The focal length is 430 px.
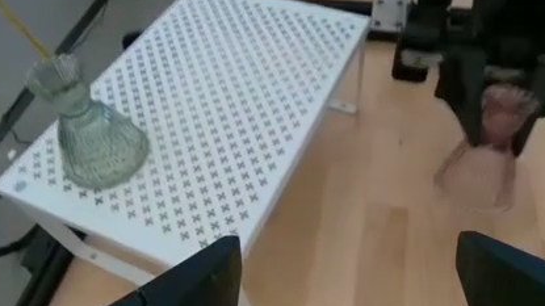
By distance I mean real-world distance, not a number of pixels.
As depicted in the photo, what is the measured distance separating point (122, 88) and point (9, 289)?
1239 mm

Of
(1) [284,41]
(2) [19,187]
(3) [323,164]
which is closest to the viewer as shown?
(2) [19,187]

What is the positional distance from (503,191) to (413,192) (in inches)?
5.16

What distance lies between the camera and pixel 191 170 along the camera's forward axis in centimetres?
34.9

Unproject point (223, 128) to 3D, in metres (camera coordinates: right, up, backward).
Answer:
(-0.041, 0.021, -0.375)

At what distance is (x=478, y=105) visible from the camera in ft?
1.044

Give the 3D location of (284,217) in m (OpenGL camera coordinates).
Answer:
(0.014, -0.071, -0.467)

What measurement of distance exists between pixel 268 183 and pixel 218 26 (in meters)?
0.213

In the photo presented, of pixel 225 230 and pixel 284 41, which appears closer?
pixel 225 230

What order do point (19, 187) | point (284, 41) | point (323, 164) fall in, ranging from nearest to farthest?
point (19, 187)
point (284, 41)
point (323, 164)

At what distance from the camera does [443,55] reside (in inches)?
13.87

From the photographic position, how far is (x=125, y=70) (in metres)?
0.434

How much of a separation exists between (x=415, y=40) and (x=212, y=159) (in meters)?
0.199

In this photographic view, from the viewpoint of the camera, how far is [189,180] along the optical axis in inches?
13.49

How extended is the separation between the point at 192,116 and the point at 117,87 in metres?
0.086

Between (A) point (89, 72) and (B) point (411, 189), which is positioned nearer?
(B) point (411, 189)

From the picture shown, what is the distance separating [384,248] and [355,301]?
0.064 m

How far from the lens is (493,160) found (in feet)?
1.080

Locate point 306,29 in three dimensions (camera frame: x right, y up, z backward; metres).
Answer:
(0.037, 0.129, -0.449)

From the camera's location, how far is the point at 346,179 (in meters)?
0.490

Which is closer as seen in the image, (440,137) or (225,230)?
(225,230)

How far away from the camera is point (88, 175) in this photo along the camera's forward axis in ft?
1.109

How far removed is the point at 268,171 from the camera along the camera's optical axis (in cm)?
34.0
